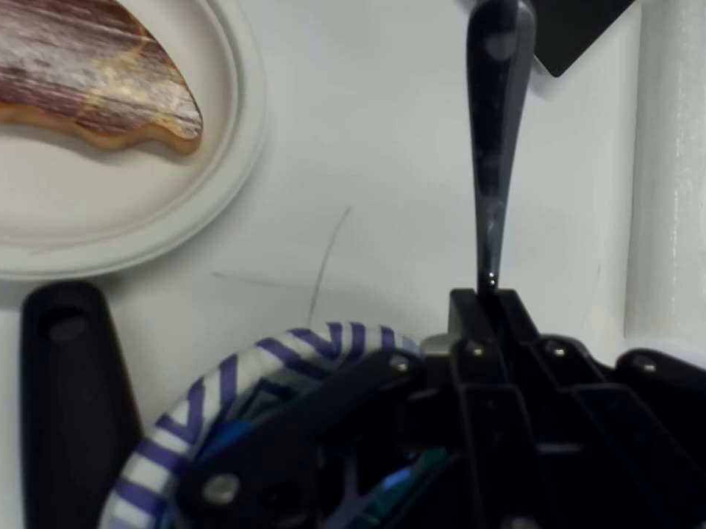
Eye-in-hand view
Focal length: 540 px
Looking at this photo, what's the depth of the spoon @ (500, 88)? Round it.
Somewhere near 14 cm.
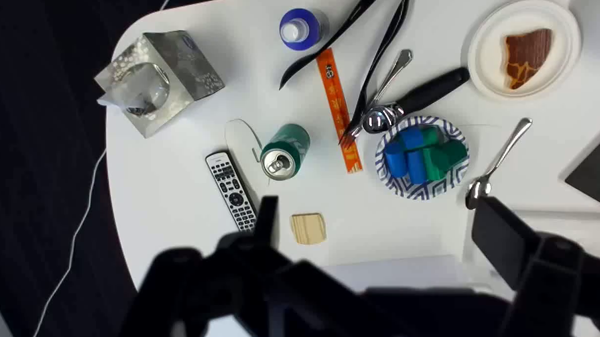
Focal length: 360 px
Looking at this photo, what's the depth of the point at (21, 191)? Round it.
Somewhere near 187 cm.
